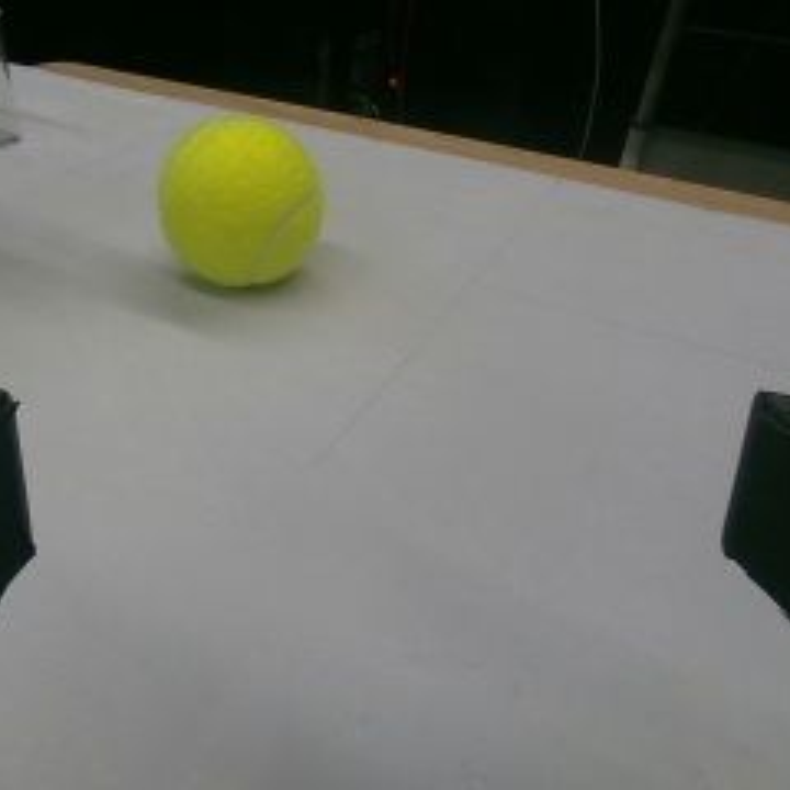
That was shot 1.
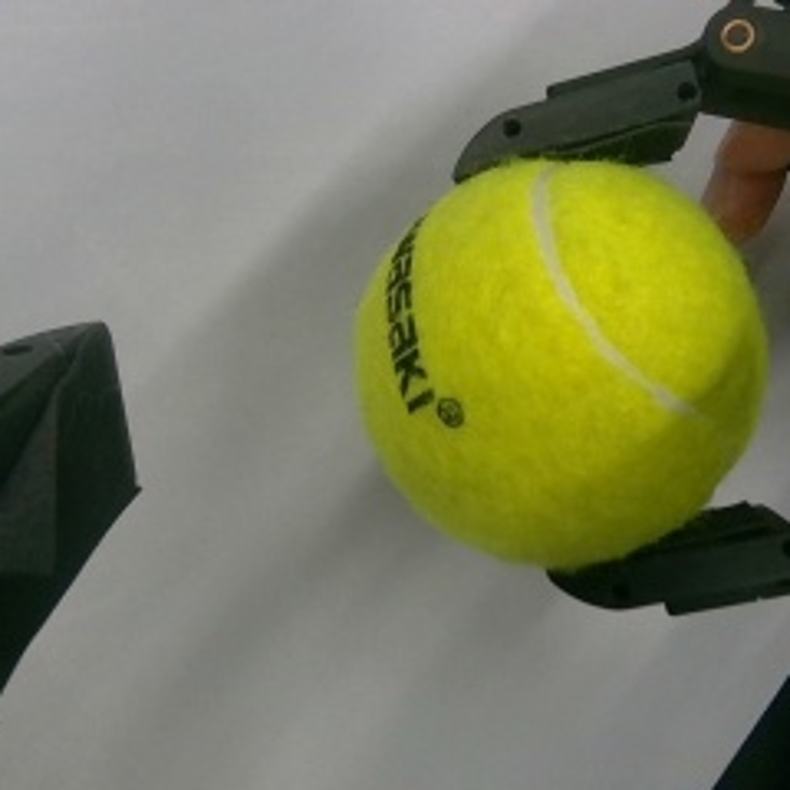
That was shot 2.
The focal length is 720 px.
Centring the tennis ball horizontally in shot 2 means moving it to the left.
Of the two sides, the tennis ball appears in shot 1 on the left.
